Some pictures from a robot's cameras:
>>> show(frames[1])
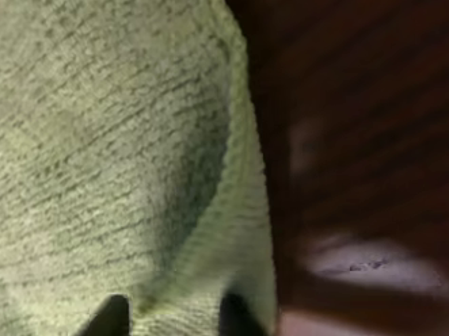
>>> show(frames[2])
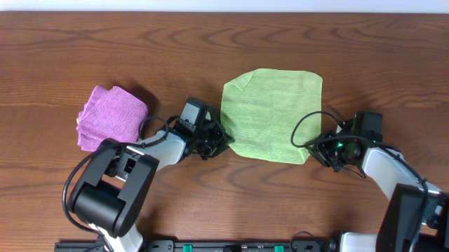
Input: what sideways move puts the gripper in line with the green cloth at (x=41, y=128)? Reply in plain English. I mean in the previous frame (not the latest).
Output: 34 millimeters to the left to line up with the green cloth at (x=41, y=128).
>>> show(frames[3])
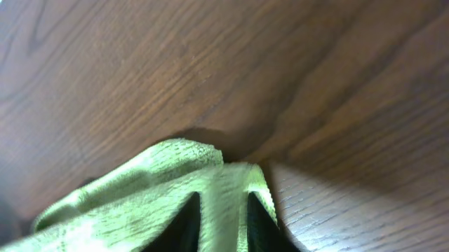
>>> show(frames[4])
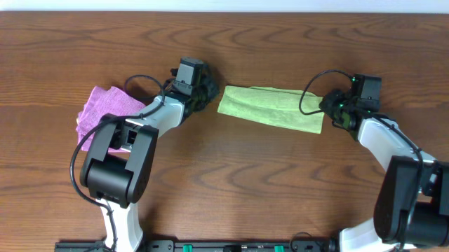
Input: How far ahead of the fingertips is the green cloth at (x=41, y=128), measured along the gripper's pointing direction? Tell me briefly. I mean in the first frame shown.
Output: Around 34 millimeters to go.
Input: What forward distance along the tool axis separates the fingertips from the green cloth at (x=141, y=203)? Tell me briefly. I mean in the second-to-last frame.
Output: Around 56 millimeters to go.
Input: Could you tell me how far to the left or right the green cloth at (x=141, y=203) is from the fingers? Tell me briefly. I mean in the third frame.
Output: About 60 millimeters to the left.
